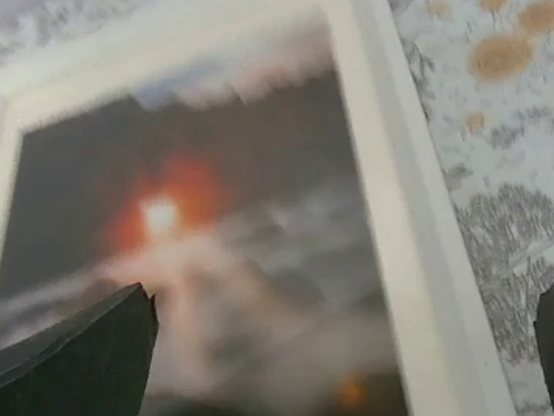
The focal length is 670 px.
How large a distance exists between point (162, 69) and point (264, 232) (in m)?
0.195

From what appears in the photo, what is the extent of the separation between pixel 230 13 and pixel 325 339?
301 mm

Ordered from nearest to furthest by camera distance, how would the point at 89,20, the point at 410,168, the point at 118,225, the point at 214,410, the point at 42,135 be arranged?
the point at 214,410
the point at 410,168
the point at 118,225
the point at 42,135
the point at 89,20

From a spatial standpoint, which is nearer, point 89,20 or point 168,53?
point 168,53

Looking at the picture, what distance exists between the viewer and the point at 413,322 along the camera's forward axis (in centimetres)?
33.3

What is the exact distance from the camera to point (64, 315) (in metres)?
0.425

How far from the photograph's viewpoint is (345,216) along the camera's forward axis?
1.273 ft

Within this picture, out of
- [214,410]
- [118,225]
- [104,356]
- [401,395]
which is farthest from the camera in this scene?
[118,225]

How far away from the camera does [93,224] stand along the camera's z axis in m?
0.460

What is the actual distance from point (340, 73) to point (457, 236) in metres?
0.157

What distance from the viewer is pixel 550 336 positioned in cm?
13.3

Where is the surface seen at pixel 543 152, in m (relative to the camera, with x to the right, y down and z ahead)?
(0.148, -0.031, 0.360)

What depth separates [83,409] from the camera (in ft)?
0.372

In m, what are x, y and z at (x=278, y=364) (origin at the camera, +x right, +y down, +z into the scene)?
(0.002, 0.081, 0.350)

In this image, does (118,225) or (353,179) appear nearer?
(353,179)

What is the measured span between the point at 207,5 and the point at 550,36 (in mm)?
276

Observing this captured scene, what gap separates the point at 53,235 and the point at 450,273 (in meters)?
0.273

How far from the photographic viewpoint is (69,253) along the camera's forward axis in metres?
0.454

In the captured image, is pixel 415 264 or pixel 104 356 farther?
pixel 415 264

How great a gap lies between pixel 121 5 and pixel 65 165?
185 millimetres

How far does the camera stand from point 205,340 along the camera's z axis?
1.231 feet

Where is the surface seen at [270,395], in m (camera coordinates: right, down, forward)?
(-0.002, 0.095, 0.342)

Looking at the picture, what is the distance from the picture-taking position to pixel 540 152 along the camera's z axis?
1.183 ft
